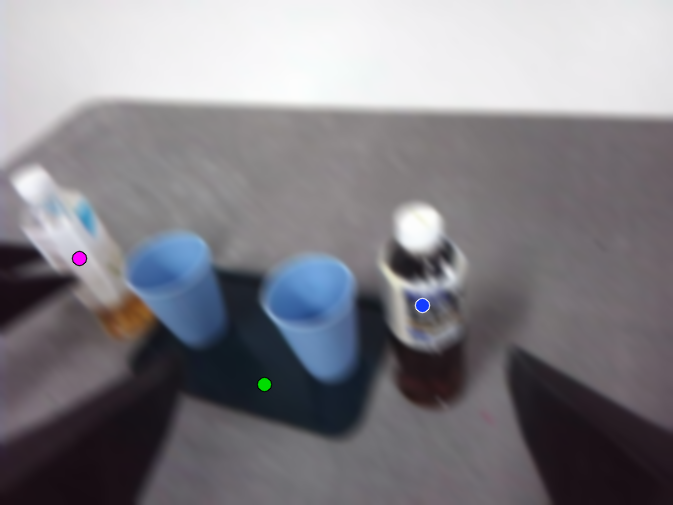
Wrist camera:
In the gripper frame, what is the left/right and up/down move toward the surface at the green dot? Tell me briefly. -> Go 8.2 centimetres left and 22.9 centimetres down.
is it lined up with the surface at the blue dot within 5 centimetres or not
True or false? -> false
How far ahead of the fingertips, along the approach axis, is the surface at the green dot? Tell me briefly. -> 29.6 centimetres ahead.
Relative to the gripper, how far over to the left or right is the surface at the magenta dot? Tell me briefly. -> 26.0 centimetres left, approximately.
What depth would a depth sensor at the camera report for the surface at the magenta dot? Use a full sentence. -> The surface at the magenta dot sits about 46.7 centimetres away.
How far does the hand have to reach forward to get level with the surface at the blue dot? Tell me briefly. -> Something like 19.7 centimetres.
